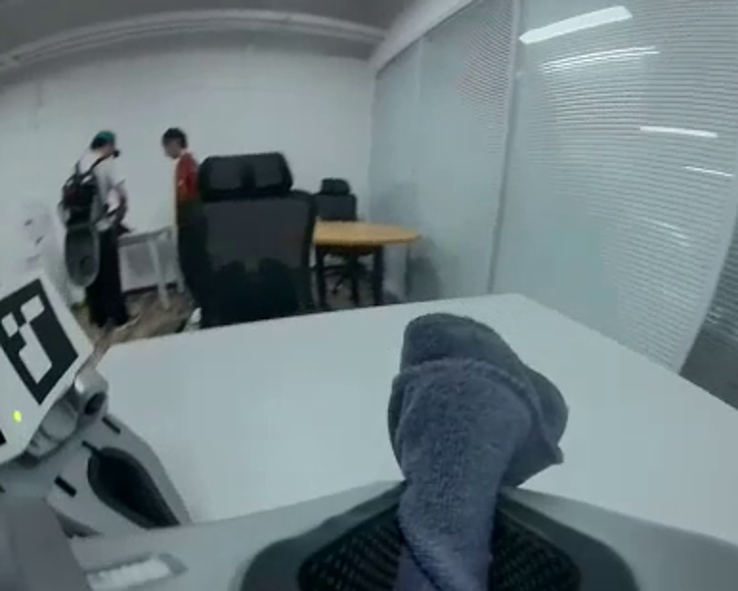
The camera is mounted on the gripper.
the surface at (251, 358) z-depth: 44.6 cm.
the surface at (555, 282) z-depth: 114.9 cm.
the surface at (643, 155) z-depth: 71.1 cm.
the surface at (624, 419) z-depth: 26.1 cm.
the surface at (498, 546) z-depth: 5.8 cm.
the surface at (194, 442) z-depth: 28.2 cm.
